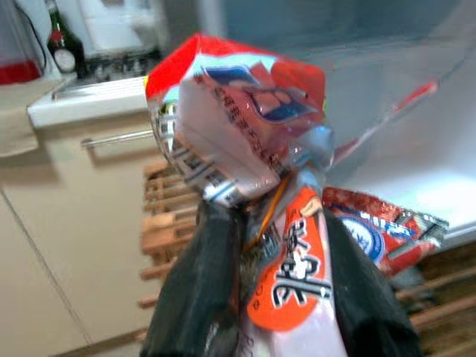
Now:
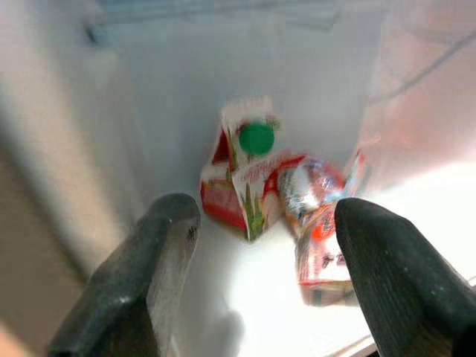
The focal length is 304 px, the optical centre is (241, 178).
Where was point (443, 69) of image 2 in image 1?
[423, 103]
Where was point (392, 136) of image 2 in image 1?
[391, 151]
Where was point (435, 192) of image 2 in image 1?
[413, 187]
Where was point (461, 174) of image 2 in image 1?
[437, 177]
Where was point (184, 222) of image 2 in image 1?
on the gripper
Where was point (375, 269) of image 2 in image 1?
on the gripper
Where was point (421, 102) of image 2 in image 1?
[411, 126]
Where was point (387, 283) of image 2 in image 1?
on the gripper
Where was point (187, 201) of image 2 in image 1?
on the gripper
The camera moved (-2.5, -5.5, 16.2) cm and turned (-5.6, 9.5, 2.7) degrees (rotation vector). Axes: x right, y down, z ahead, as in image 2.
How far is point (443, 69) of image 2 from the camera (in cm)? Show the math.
Same point in image 1: (423, 103)
Lens distortion: small
Without the rotation = (423, 103) rotated by (5.6, -9.5, -2.7) degrees = (360, 71)
Disparity in x = 360 - 443 = -83 px
Pixels from centre = 360 - 241 = 119 px
Depth = (focal length * move right - pixels from centre * move ahead) / disparity = (304 * (-2.5) - 119 * 16.2) / (-83) = (-760 - 1927.8) / (-83) = -2687.8 / (-83) = 32.4 cm
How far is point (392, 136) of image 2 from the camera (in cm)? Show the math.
Same point in image 1: (391, 151)
Lens distortion: small
Without the rotation = (391, 151) rotated by (5.6, -9.5, -2.7) degrees = (332, 118)
Disparity in x = 332 - 392 = -60 px
Pixels from centre = 332 - 241 = 91 px
Depth = (focal length * move right - pixels from centre * move ahead) / disparity = (304 * (-2.5) - 91 * 16.2) / (-60) = (-760 - 1474.2) / (-60) = -2234.2 / (-60) = 37.2 cm
